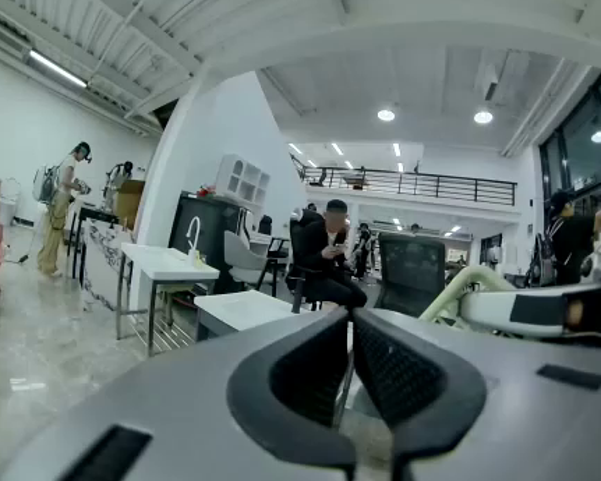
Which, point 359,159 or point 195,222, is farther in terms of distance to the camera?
point 359,159

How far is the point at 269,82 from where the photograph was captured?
6351 millimetres

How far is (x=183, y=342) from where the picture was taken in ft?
4.990

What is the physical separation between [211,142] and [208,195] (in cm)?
165.7

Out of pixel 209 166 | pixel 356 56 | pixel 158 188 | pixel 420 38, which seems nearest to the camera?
pixel 420 38

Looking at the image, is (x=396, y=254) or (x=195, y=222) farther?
(x=195, y=222)

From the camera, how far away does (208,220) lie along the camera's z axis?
1.967 m

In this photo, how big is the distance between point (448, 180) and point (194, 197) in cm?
710.3

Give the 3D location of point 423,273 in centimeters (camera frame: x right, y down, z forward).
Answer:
(74.6, 23.1, 116.5)

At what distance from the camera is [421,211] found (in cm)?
593.3

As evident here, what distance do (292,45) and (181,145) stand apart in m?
1.425

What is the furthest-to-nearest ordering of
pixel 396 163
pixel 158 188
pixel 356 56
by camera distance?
pixel 396 163
pixel 356 56
pixel 158 188

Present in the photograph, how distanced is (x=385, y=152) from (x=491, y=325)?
8549 millimetres

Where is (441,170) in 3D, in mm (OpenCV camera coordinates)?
(4751, -2315, 5824)

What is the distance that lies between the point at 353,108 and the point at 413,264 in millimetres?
7338

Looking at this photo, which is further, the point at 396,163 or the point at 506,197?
the point at 396,163

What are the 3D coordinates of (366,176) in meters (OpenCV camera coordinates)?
(2.411, -2.399, 7.330)

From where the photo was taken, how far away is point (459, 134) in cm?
516.4

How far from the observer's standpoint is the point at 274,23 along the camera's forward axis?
4.407 feet

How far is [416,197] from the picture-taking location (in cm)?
597.8

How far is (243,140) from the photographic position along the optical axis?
3629 mm

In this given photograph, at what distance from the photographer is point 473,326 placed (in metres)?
0.134

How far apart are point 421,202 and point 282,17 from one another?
629.5 cm
